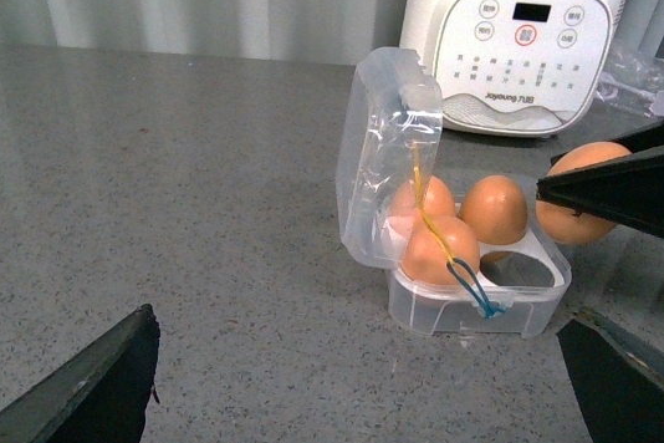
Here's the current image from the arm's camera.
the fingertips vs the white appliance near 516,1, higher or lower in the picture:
lower
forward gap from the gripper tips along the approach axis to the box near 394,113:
135 mm
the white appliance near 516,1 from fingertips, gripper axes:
171 mm to the right, 19 mm up, 399 mm forward
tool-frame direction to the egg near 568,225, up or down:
down
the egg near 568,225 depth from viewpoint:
259 mm
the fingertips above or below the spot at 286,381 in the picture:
above
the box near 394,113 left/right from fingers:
26 mm to the right
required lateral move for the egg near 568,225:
right
